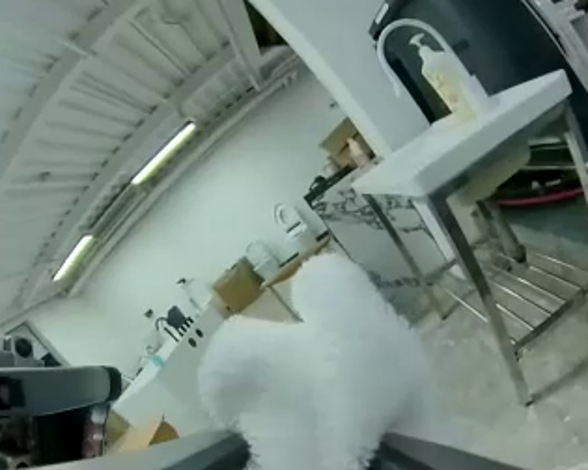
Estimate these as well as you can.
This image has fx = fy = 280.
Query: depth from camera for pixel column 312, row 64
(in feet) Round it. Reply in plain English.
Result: About 5 feet from the camera.
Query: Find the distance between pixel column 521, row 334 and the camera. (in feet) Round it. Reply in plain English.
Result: Around 3 feet.
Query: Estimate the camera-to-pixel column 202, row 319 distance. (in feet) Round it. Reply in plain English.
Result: 10 feet or so.
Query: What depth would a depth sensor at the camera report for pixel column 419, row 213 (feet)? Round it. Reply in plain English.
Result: 5 feet from the camera.
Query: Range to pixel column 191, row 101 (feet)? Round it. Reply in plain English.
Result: 12 feet.
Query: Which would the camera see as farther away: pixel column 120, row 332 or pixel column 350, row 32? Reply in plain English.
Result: That would be pixel column 120, row 332.
